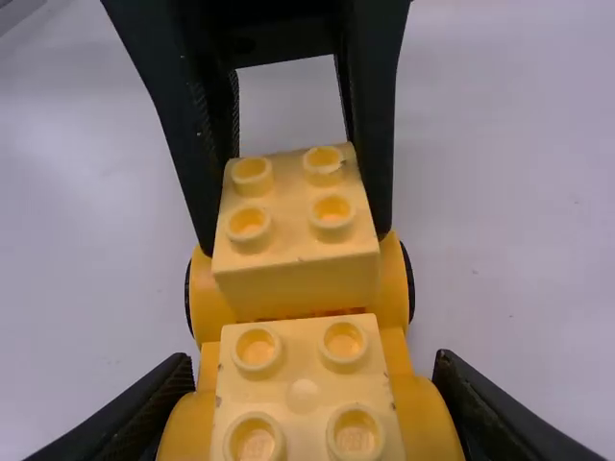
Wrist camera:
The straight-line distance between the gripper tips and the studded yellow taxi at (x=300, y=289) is 0.029 metres.
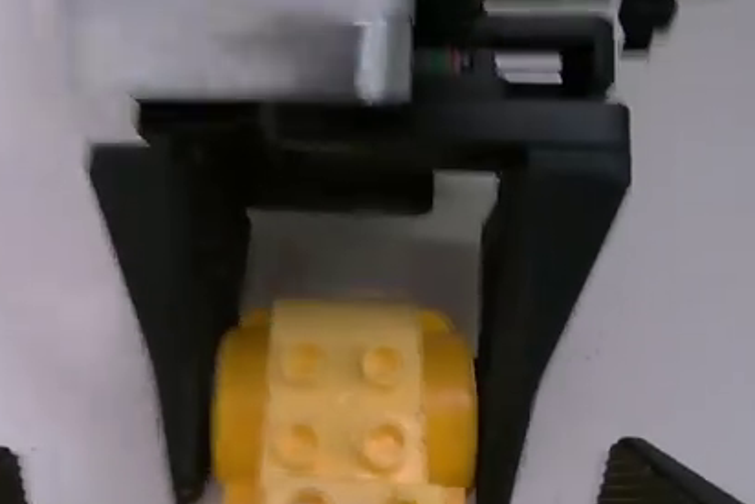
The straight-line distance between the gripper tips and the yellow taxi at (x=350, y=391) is 0.045 metres.
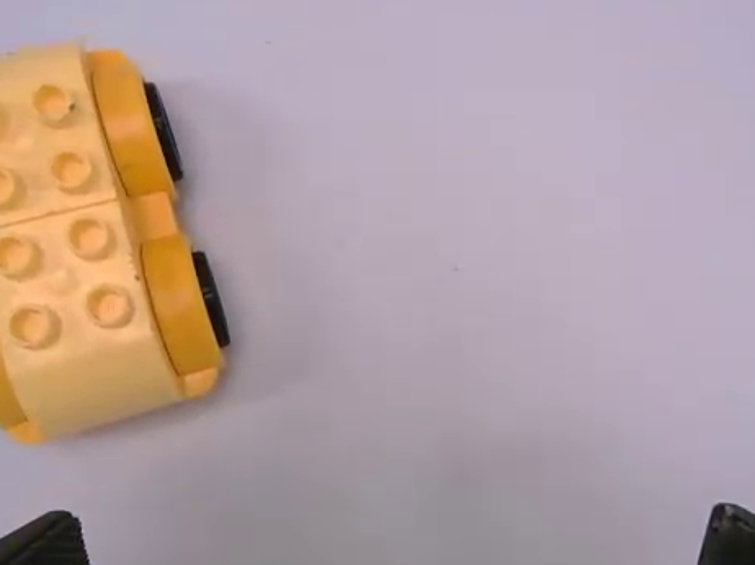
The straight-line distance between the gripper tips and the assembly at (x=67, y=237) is 0.096 metres.
